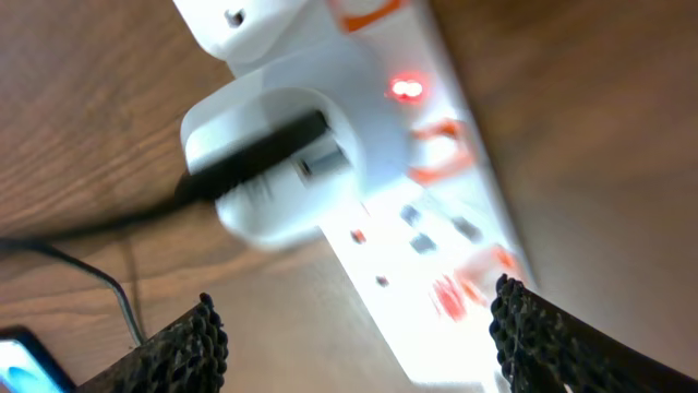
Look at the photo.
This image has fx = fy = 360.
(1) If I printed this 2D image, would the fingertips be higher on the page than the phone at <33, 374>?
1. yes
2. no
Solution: 1. yes
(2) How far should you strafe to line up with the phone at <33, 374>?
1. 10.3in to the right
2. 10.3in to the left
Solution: 2. 10.3in to the left
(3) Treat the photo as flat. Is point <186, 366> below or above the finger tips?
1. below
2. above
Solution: 1. below
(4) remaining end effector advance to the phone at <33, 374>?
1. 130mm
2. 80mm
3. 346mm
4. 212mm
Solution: 1. 130mm
